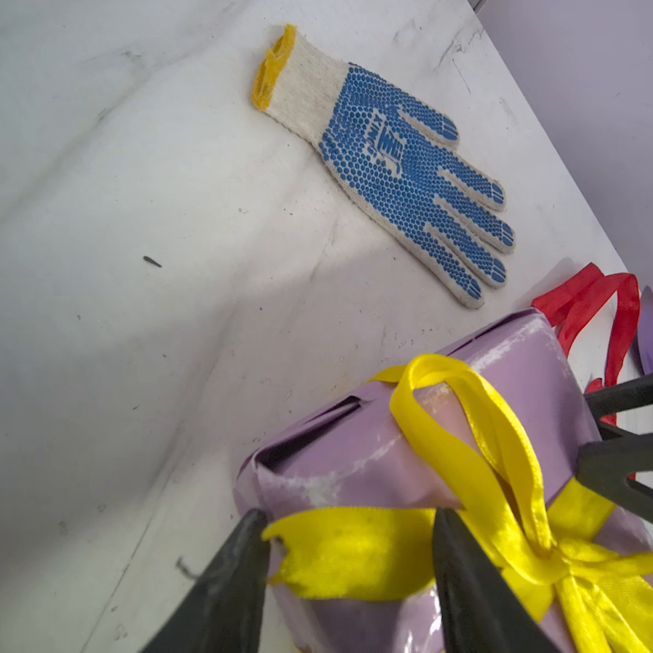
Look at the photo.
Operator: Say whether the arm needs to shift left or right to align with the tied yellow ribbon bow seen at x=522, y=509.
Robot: right
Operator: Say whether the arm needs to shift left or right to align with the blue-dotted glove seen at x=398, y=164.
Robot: right
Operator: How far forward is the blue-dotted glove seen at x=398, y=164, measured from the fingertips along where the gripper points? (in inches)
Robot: 8.3 inches
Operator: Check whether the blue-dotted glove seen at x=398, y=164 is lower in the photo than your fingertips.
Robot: no
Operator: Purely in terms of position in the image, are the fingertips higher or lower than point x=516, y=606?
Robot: higher
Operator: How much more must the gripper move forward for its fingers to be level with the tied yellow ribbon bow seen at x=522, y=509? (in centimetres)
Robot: 1.1 centimetres
